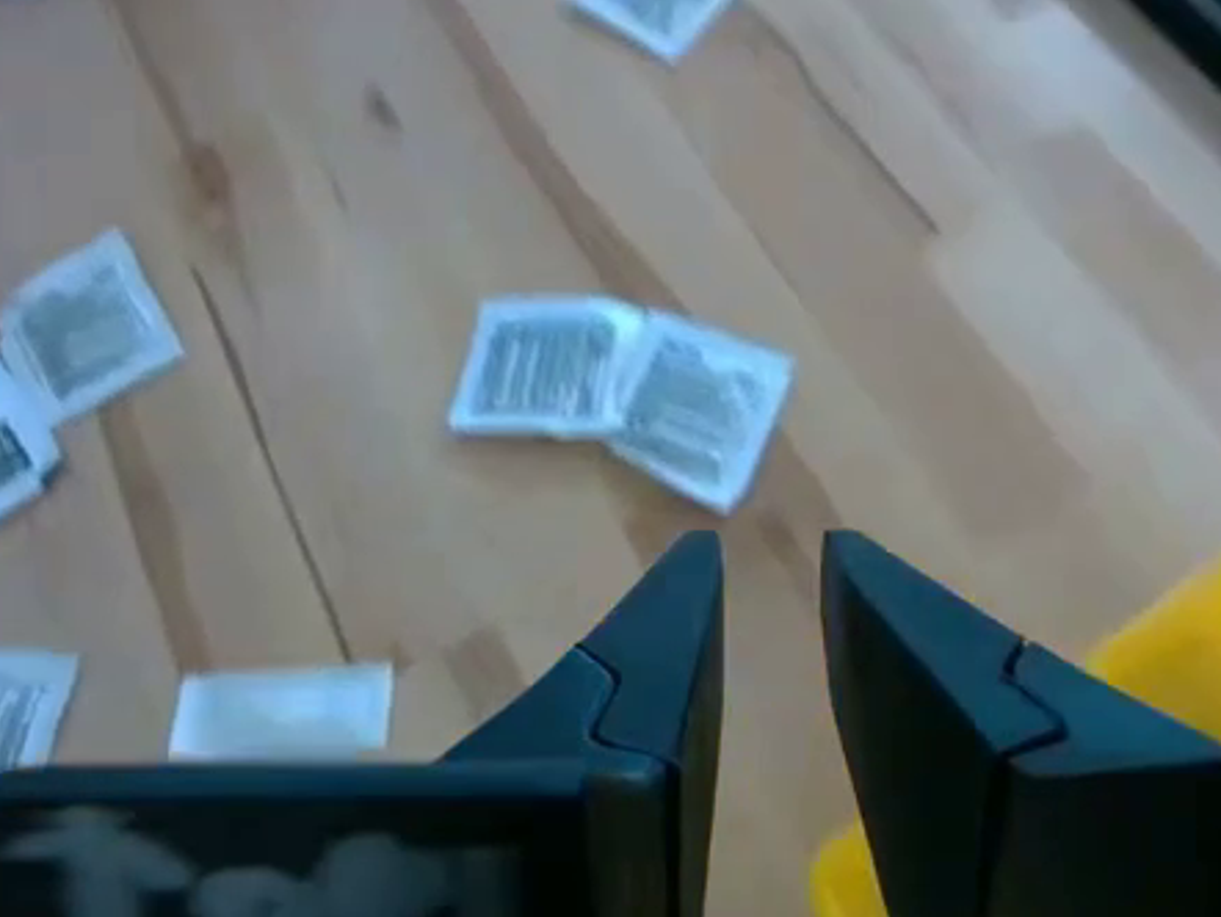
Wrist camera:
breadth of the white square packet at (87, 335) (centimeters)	5
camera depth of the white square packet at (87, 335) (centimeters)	30
